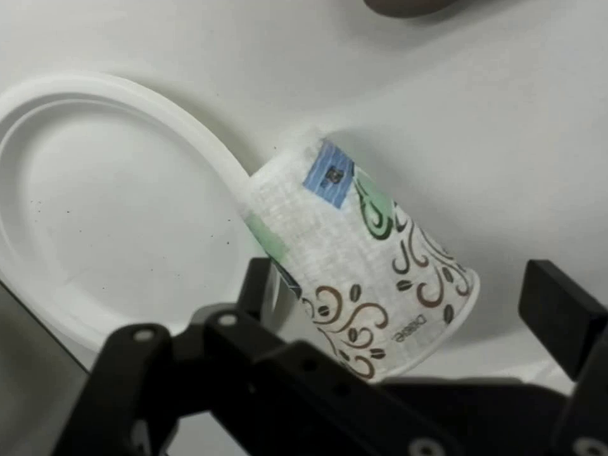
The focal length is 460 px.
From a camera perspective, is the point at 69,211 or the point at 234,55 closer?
the point at 234,55

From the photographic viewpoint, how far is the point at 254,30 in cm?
24.3

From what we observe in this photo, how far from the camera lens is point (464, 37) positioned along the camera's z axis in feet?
0.718

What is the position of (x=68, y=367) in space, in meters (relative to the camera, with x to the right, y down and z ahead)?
(-0.213, 0.126, 0.422)

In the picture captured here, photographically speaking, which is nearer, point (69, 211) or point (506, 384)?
point (506, 384)

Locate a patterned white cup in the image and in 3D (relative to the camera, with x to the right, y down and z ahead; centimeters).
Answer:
(356, 253), at (2.3, 1.1, 20.7)

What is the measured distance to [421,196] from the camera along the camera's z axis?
26.2 centimetres

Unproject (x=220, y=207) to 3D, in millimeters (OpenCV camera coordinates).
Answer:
(-54, -13, 301)

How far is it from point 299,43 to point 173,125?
83 millimetres

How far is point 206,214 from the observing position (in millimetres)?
307

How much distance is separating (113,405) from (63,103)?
0.254 meters

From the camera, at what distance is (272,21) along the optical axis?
0.784 ft

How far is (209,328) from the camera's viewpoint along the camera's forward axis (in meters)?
0.113

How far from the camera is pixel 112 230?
33.6 cm

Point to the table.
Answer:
(565, 159)

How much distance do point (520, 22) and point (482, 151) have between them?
62 mm

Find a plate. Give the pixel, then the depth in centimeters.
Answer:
(115, 209), 32.5 centimeters

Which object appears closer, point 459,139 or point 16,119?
point 459,139

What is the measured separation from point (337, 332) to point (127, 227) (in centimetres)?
18.8

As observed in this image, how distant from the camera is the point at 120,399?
88mm
